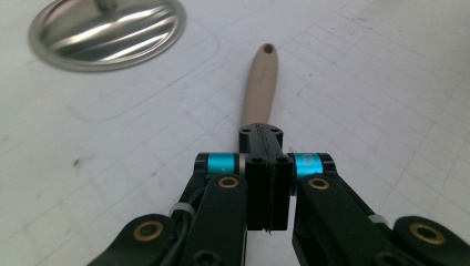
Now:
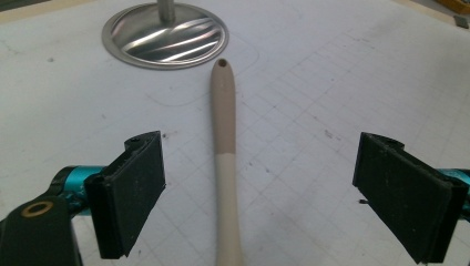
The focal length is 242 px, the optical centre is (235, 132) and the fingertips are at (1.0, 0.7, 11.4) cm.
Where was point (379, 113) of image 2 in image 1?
[367, 120]
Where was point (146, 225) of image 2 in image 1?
out of view
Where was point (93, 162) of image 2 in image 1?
out of view
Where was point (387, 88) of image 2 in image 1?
[382, 83]
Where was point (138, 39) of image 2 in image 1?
[71, 35]
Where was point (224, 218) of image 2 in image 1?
out of view
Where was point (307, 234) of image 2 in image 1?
out of view
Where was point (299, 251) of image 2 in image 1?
out of view
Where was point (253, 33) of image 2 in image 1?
[217, 19]
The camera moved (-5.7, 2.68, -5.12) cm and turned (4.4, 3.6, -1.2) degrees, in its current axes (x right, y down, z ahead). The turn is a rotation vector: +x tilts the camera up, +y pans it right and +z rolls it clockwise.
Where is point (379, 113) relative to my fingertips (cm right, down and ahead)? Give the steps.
Same point in image 1: (367, 120)
Lens distortion: small
Corrected for the turn = (367, 120) rotated by (-4.4, -3.6, 1.2) degrees = (348, 141)
Disparity in x = 348 − 379 = -31 px
Pixels from centre = 348 − 235 = 113 px
Depth = (focal length × move right − pixels from centre × move ahead) ÷ disparity = (242 × (-5.7) − 113 × (-5.12)) ÷ (-31) = (-1379.4 − (-578.56)) ÷ (-31) = -800.84 ÷ (-31) = 25.8 cm
Right of the camera ≈ 15.6 cm
Down from the camera ≈ -2.1 cm
Offset = (right, down, depth) − fingertips = (15.6, -2.1, 25.8) − (1.0, 0.7, 11.4) = (14.6, -2.8, 14.4) cm
If I closed now, would that point be between the fingertips? no
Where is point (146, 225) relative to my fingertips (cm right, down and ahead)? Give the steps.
Same point in image 1: out of view, so can't triangulate
Depth by eye ≈ 15.7 cm
Right of the camera = (x − centre x) × depth ÷ focal length = (146 − 235) × 15.7 ÷ 242 = -5.8 cm
Down from the camera = (y − centre y) × depth ÷ focal length = (225 − 132) × 15.7 ÷ 242 = 6.0 cm
Offset = (right, down, depth) − fingertips = (-5.8, 6.0, 15.7) − (1.0, 0.7, 11.4) = (-6.8, 5.3, 4.3) cm
If I closed now, would that point be between the fingertips? no
